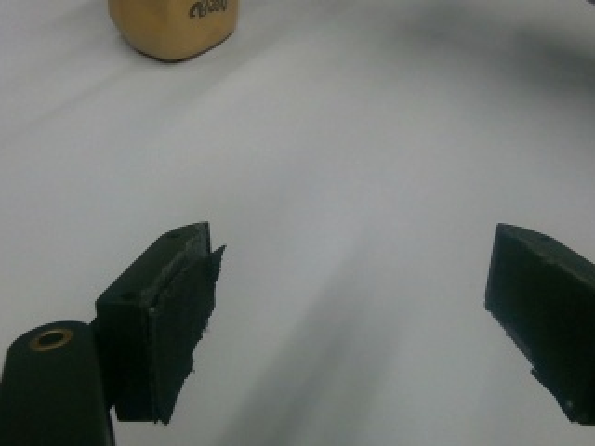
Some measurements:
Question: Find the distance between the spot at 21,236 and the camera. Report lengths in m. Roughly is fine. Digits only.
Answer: 0.19

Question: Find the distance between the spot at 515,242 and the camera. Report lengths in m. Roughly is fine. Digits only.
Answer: 0.09

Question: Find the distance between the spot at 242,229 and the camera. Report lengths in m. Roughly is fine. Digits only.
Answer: 0.20

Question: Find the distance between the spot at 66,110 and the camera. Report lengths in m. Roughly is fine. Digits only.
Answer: 0.23

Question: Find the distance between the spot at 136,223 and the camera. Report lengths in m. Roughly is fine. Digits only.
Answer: 0.20

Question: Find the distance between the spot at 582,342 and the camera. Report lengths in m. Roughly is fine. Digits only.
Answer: 0.07

